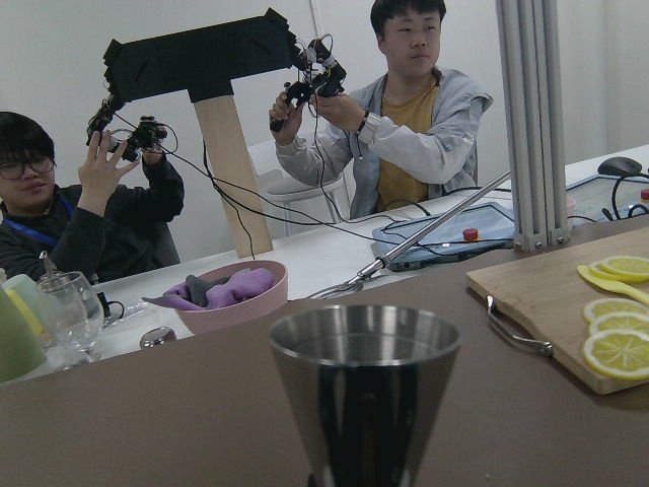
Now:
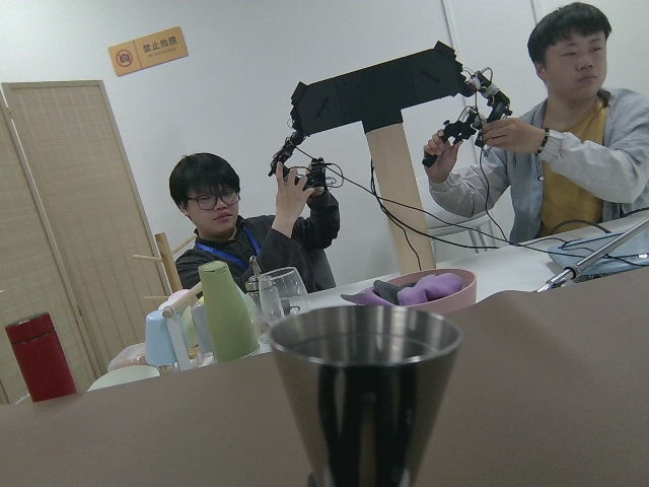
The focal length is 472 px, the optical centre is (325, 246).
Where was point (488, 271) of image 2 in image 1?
[318, 251]
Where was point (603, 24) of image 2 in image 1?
[438, 4]
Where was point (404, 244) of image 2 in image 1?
[237, 223]
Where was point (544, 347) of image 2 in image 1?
hidden
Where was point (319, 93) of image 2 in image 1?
[137, 55]
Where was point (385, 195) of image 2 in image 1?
[217, 173]
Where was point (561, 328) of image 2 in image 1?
hidden
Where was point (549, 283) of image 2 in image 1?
[359, 274]
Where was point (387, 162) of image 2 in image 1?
[218, 137]
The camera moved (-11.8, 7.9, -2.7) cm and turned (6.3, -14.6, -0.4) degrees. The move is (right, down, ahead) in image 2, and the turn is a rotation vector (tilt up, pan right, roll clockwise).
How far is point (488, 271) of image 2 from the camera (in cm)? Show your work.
Same point in image 1: (318, 251)
Lens distortion: small
With the camera's turn undone = (318, 251) rotated by (-6.3, 14.6, 0.4) degrees = (441, 305)
Shift in x = 441 - 488 = -47 px
Pixels from centre = 441 - 325 = 116 px
Depth = (focal length × move right - pixels from centre × move ahead) / shift = (472 × (-11.8) - 116 × (-2.7)) / (-47) = (-5569.6 - (-313.2)) / (-47) = -5256.4 / (-47) = 111.8 cm
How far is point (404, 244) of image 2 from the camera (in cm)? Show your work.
Same point in image 1: (237, 223)
Lens distortion: small
With the camera's turn undone = (237, 223) rotated by (-6.3, 14.6, 0.4) degrees = (358, 275)
Shift in x = 358 - 404 = -46 px
Pixels from centre = 358 - 325 = 33 px
Depth = (focal length × move right - pixels from centre × move ahead) / shift = (472 × (-11.8) - 33 × (-2.7)) / (-46) = (-5569.6 - (-89.1)) / (-46) = -5480.5 / (-46) = 119.1 cm
